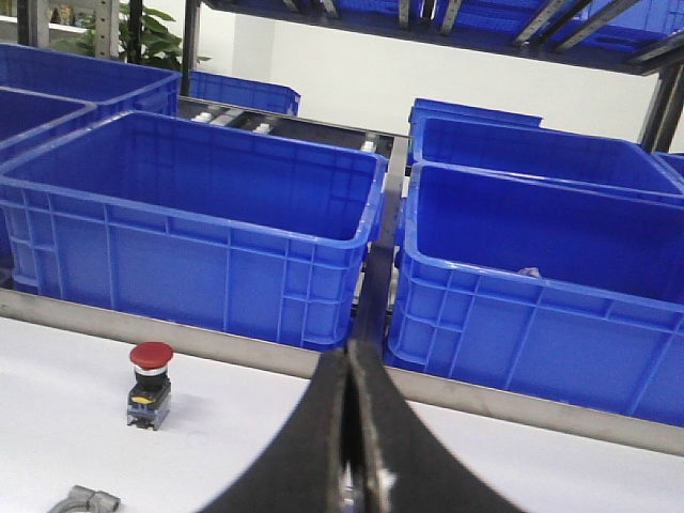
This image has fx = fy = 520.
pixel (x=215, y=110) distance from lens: 142.3 cm
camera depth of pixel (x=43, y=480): 43.2 cm
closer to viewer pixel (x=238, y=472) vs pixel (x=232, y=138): pixel (x=238, y=472)
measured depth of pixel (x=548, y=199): 78.7 cm
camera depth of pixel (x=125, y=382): 56.2 cm
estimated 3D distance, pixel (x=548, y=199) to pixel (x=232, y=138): 49.4 cm
